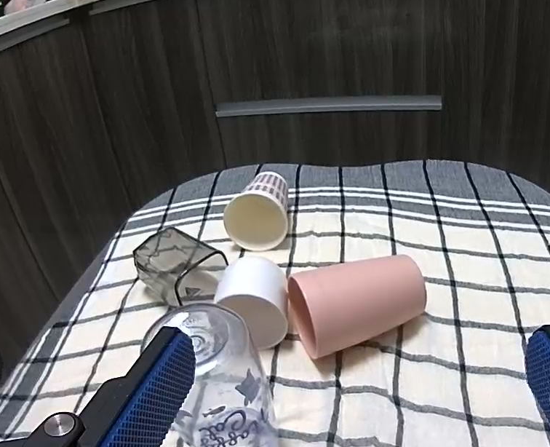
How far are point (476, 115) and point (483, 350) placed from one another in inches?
32.47

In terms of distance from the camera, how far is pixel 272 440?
0.951ft

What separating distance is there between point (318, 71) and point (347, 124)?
15.6cm

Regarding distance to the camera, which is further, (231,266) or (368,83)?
(368,83)

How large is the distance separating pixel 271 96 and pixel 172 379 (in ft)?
3.57

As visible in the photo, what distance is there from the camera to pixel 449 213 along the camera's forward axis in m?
0.52

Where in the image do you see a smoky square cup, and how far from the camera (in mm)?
(174, 263), 440 mm

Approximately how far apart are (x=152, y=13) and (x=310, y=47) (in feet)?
1.45

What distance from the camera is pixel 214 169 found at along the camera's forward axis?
1303mm

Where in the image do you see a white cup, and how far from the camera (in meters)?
(256, 293), 0.370 meters

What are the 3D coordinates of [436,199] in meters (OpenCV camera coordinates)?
(0.206, -0.030, 0.550)

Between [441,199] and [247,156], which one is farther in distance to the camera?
[247,156]

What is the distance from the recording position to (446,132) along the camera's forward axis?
1.05 m

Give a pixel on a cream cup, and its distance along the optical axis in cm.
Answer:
(260,211), 50.7 cm

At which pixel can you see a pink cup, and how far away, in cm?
[356,300], 35.2 cm

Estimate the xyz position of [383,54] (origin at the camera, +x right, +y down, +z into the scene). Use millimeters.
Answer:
(248, -401, 990)

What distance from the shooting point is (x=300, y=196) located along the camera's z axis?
614 millimetres

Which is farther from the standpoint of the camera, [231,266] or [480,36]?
[480,36]

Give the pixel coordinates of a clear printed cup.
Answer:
[227,400]

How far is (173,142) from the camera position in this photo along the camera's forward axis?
128.7 cm

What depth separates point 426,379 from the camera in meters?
0.34

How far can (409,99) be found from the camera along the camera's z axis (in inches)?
40.76
